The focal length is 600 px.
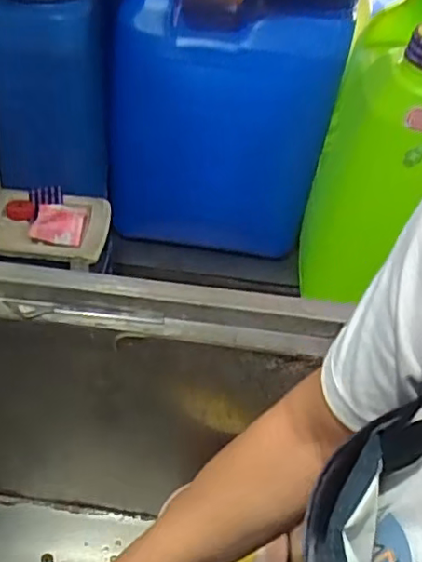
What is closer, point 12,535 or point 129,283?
point 129,283

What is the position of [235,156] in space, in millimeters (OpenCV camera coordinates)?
(35, -194, 995)

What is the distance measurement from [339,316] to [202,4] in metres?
0.555

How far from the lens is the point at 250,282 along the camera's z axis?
108.7 cm

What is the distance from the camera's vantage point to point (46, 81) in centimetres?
84.3

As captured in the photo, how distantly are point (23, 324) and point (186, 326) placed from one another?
0.170 m

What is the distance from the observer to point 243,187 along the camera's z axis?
3.382 feet

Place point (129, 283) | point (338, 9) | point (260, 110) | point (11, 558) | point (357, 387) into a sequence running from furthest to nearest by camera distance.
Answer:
point (260, 110)
point (338, 9)
point (11, 558)
point (129, 283)
point (357, 387)

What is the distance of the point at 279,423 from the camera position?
432 millimetres

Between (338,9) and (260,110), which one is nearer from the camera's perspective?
(338,9)

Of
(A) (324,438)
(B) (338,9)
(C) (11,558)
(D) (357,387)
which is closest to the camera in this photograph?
(D) (357,387)

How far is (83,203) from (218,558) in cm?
59.4

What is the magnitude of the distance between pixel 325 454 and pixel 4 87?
663 mm

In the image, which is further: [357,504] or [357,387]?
[357,387]

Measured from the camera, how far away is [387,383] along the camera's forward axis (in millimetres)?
332

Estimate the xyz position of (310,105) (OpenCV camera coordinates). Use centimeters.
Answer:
(14.7, -26.0, 96.2)

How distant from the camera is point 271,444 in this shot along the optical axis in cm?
42.8

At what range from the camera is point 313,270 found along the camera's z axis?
0.951 m

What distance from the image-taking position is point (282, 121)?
0.969 metres

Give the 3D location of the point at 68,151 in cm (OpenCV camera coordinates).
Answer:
(-21.8, -19.3, 91.9)

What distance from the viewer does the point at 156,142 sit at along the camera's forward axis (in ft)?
3.118

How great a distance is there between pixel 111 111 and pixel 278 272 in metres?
0.397

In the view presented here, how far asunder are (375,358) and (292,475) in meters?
0.127
